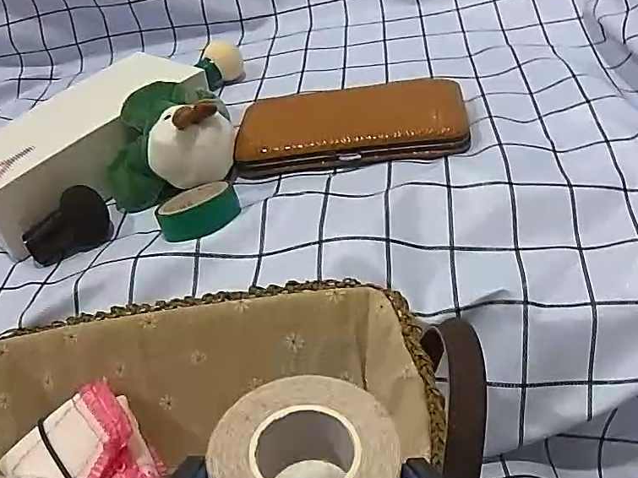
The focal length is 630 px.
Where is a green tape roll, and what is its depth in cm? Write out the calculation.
Location: (206, 209)
Endpoints: (159, 225), (237, 199)
Size in the image = √((237 - 159)² + (225 - 199)²) = 82 px
True size ≈ 4.6 cm
Depth = focal length × true size / size in the image = 630 × 4.6 / 82 = 35.3 cm
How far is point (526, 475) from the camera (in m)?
0.306
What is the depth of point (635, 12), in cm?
38.4
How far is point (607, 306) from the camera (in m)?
0.285
